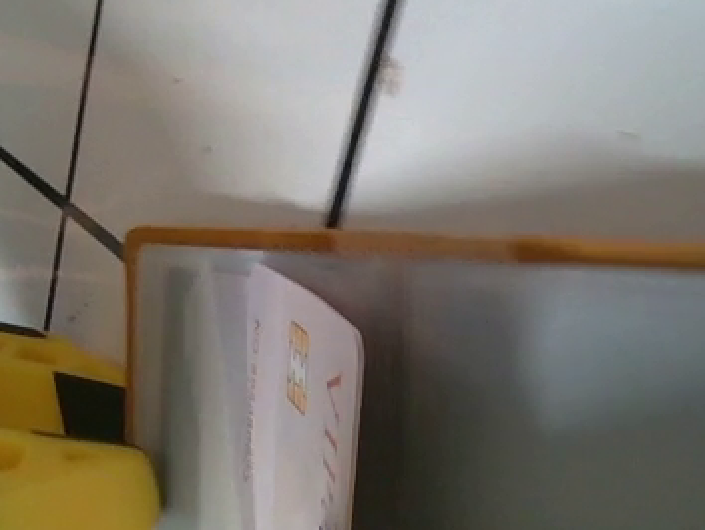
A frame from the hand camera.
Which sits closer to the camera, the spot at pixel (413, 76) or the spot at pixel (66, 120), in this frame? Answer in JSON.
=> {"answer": "spot at pixel (413, 76)"}
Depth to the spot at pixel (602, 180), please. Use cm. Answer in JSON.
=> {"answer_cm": 9.7}
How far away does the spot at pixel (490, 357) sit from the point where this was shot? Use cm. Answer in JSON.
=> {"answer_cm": 10.8}
